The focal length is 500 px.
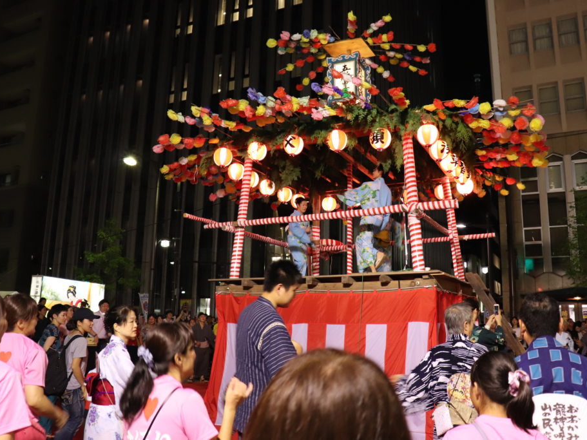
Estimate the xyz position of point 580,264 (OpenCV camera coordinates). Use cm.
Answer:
(1266, 196, 2207)

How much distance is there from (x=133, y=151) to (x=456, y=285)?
94.8 feet

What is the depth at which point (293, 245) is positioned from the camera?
31.5ft

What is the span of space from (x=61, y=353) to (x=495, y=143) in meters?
7.31

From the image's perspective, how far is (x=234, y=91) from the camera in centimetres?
3053

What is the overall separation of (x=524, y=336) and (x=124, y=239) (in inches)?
1219

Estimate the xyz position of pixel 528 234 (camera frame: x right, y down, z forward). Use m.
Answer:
(13.33, 0.84, 28.43)

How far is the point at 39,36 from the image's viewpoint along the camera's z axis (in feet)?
134

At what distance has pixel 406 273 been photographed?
659cm

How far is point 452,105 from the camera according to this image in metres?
7.11

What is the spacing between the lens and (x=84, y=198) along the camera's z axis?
35431 mm

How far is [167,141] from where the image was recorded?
9012mm

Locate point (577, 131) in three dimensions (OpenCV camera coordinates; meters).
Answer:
(15.46, -4.82, 27.33)

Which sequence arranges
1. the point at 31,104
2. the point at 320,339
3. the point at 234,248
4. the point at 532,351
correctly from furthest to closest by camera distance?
the point at 31,104 > the point at 234,248 > the point at 320,339 > the point at 532,351

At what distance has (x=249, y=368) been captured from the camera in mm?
3565

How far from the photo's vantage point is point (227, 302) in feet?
27.5

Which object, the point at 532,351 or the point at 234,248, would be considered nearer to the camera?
the point at 532,351

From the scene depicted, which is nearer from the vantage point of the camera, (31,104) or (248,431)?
(248,431)

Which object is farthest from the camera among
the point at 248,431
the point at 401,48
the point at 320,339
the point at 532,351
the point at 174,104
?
the point at 174,104

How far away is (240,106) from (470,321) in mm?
5094

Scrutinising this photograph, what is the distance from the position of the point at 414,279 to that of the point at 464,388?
2.96 metres

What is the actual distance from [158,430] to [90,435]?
2.00 m
